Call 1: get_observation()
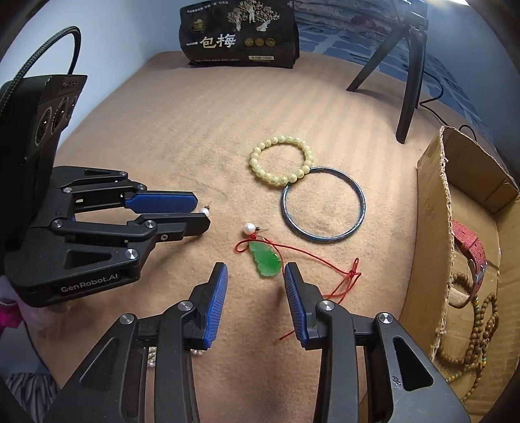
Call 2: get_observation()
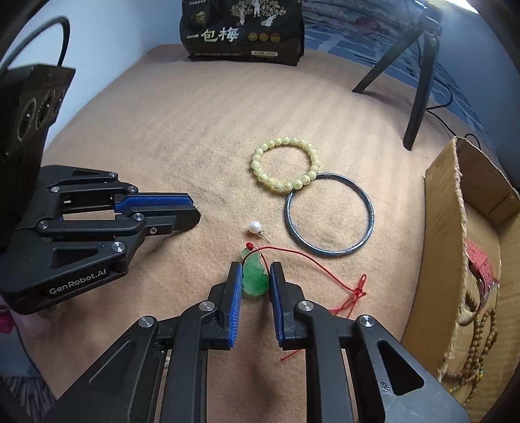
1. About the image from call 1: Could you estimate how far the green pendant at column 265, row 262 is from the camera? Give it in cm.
14.0 centimetres
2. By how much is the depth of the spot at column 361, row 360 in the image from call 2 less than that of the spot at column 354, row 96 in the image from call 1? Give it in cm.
18.0 centimetres
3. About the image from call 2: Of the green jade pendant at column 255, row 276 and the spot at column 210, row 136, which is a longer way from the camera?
The spot at column 210, row 136
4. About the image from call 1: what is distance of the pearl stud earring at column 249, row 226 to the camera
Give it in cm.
14.9 centimetres
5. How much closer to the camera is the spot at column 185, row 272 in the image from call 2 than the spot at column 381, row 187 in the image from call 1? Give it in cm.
2.6 centimetres
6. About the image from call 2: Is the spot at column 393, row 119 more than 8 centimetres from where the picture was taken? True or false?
True
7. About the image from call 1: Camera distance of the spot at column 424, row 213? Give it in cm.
11.8 centimetres
